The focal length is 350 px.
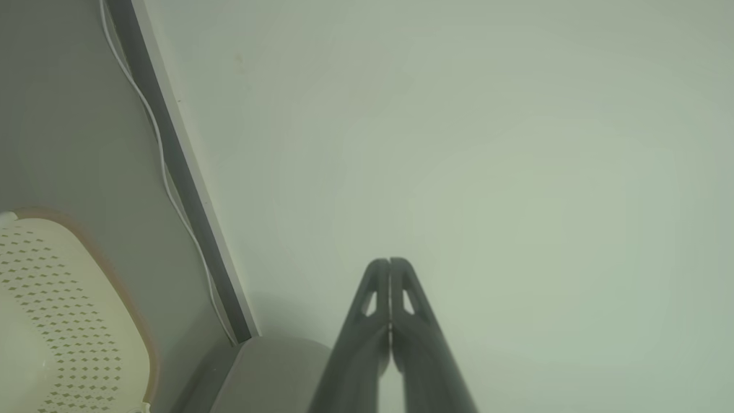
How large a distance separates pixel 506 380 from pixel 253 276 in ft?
2.496

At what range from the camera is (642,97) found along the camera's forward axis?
61.2cm

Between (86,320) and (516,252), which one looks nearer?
(86,320)

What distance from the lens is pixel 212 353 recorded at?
875 millimetres

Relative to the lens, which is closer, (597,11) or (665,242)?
(597,11)

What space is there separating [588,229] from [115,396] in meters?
0.882

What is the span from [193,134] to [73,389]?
0.496 meters

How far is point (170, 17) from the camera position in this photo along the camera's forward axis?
2.227ft

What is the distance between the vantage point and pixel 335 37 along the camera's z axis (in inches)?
25.68

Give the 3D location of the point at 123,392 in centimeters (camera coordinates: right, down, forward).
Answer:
(-32.8, 24.9, 46.4)

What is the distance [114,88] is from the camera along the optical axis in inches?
26.50

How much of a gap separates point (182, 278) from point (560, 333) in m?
0.927

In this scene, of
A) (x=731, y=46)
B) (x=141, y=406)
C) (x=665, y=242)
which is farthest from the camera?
(x=665, y=242)

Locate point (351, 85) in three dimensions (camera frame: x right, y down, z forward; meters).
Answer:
(-0.027, -0.223, 0.682)

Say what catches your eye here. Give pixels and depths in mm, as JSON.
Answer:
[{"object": "pale wall", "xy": [583, 148], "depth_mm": 663}]

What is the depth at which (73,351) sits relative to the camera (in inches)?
18.88

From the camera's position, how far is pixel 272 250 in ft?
2.851

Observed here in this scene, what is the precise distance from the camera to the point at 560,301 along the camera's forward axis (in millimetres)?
805
